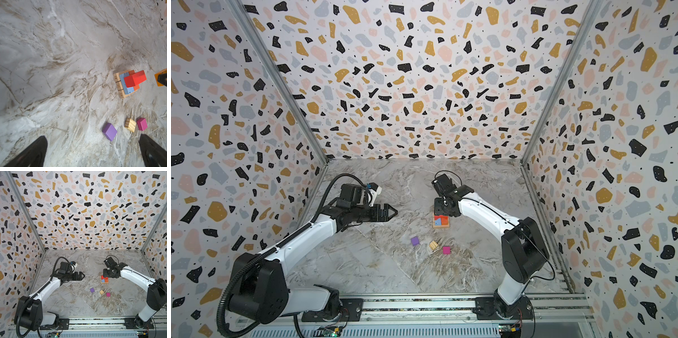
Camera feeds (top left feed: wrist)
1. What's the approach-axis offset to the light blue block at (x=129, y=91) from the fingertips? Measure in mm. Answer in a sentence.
Ignoring sideways offset, the light blue block at (x=129, y=91) is ahead of the fingertips along the approach axis by 188 millimetres.
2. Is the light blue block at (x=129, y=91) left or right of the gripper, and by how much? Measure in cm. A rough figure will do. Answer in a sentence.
The left/right displacement of the light blue block at (x=129, y=91) relative to the tool tip is 11 centimetres to the right.
